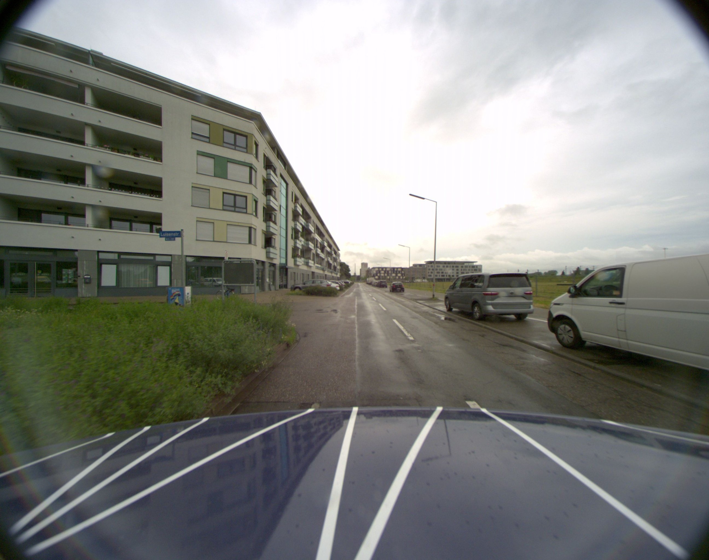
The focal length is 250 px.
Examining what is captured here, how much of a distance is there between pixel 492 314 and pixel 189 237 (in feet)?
73.4

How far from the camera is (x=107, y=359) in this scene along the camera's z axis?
282cm

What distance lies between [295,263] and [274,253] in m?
10.8

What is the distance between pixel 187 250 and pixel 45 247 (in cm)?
766

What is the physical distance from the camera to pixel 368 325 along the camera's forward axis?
8824 mm

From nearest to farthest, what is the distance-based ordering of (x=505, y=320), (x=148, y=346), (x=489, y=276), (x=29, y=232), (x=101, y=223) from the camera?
(x=148, y=346) < (x=489, y=276) < (x=505, y=320) < (x=29, y=232) < (x=101, y=223)

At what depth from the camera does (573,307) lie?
553 centimetres

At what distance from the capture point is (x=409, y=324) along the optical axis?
365 inches

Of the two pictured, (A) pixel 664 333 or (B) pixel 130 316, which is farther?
(B) pixel 130 316

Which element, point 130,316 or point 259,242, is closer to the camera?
point 130,316

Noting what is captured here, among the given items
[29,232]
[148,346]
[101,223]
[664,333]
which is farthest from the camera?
[101,223]

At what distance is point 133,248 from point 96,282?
3187 mm

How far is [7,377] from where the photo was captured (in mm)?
2028

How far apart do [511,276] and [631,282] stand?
470 cm

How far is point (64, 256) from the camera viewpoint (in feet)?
55.3

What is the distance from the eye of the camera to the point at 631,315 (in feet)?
14.2

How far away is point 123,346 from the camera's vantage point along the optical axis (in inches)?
150

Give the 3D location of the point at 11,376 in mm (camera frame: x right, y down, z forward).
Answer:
(-2744, 747, 1983)

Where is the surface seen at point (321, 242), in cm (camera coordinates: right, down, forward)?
(-923, -1067, 6618)

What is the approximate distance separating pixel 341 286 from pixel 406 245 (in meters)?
20.7

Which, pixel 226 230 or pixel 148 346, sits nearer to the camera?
pixel 148 346

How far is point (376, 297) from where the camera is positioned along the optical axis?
23268 millimetres

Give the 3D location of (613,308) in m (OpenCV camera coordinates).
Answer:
(4.83, 0.48, 4.68)
